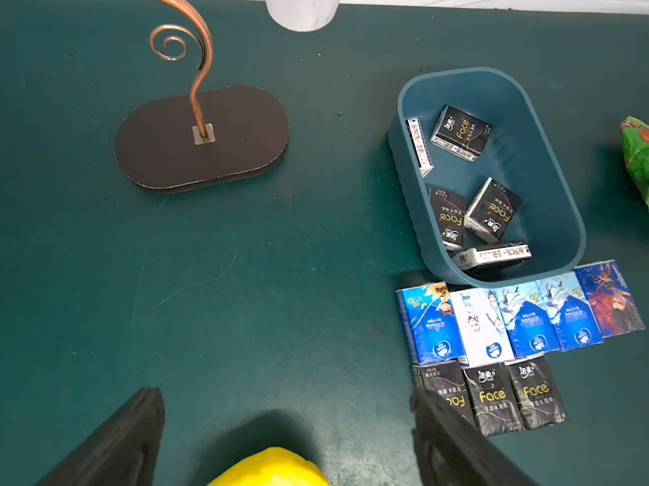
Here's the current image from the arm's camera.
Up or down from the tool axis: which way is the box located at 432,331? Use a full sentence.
To aim directly at the box located at 432,331, the end effector must shift, in its own frame, down.
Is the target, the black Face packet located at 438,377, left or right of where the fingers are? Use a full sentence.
To grasp the black Face packet located at 438,377, the jaws have to slide right.
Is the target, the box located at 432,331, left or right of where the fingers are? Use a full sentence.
To grasp the box located at 432,331, the jaws have to slide right.
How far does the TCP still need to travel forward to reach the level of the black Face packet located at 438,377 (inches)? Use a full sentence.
In the pointing direction, the distance still to close between the jaws and the black Face packet located at 438,377 is 6.0 in.
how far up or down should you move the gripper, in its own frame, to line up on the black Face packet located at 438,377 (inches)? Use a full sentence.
The TCP, moving up or down in the tool frame to center on the black Face packet located at 438,377, needs to go 6.7 in down.
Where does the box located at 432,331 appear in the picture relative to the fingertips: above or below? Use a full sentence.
The box located at 432,331 appears above the fingertips in the picture.
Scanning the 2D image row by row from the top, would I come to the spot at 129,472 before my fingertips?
No.
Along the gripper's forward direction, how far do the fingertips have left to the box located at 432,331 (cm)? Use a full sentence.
Ignoring sideways offset, the box located at 432,331 is ahead of the fingertips along the gripper's pointing direction by 17.8 cm.
